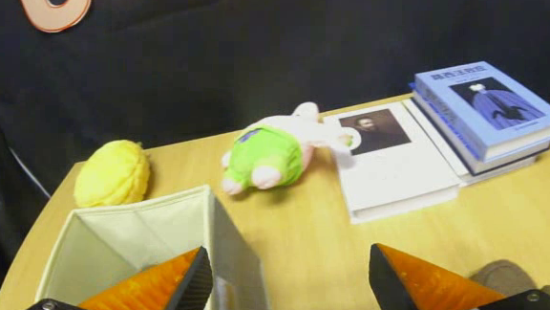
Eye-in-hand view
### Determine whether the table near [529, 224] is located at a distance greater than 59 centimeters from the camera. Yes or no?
No

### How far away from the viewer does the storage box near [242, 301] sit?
Approximately 25.5 centimeters

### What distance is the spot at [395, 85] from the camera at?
Approximately 75.2 centimeters

